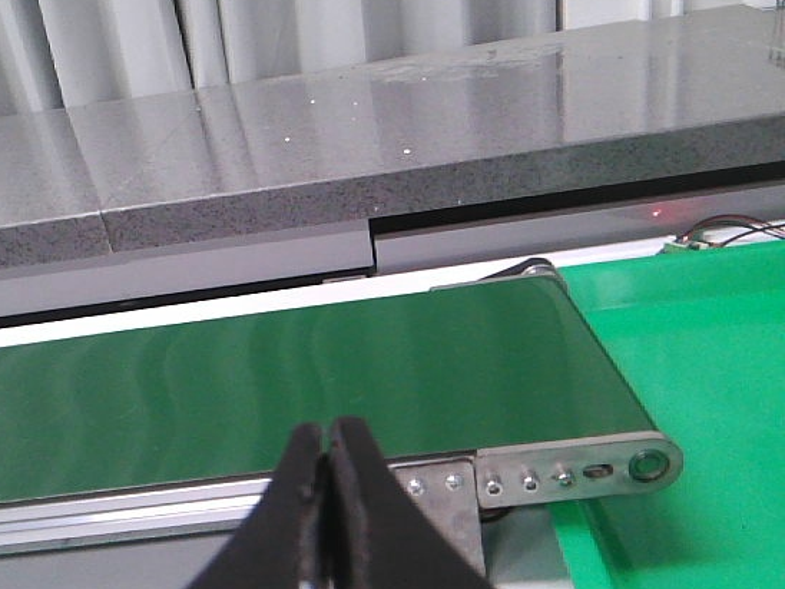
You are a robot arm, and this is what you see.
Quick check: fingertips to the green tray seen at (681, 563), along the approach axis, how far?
14.9 cm
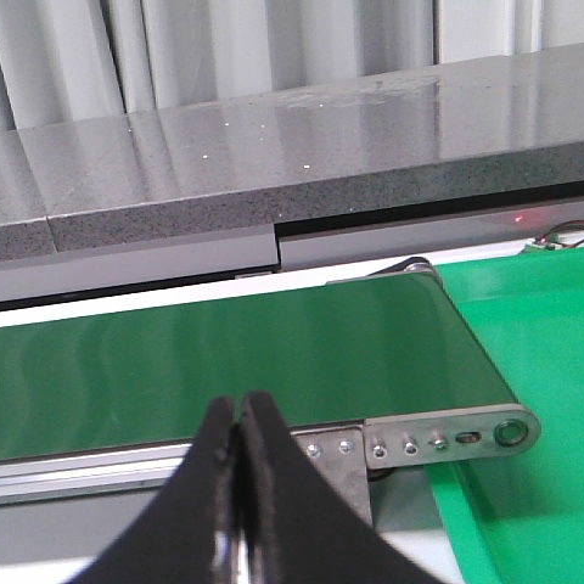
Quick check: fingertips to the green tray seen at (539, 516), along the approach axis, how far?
15.0 cm
